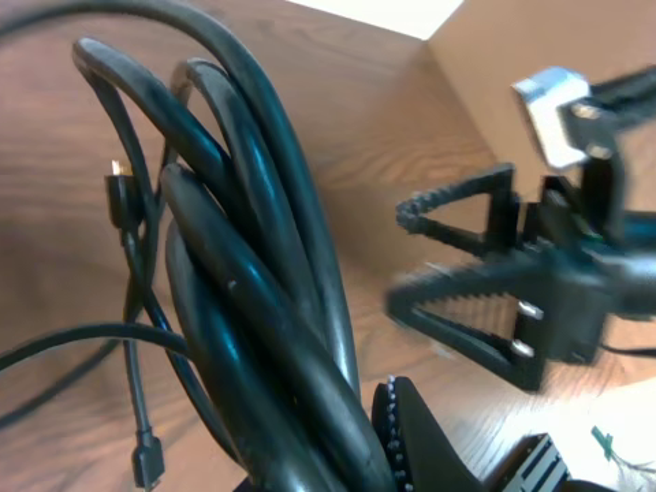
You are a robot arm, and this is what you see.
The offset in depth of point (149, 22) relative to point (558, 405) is -9.7 centimetres.
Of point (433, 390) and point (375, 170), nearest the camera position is point (433, 390).
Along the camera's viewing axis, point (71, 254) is 35.6 centimetres out.
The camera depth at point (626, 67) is 70.5 centimetres.
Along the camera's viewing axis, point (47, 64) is 42.2 centimetres out.
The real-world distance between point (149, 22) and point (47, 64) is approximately 14.2 centimetres.
